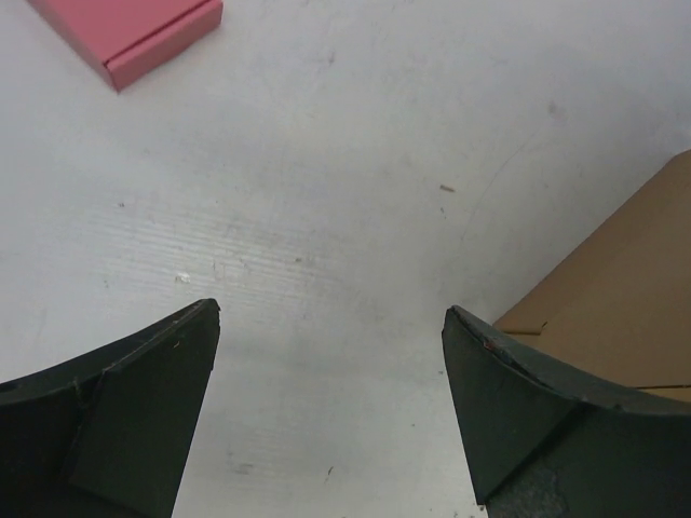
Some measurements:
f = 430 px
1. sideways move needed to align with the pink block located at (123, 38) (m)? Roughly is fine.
0.12 m to the left, approximately.
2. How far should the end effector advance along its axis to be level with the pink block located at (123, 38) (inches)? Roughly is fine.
Approximately 6 in.
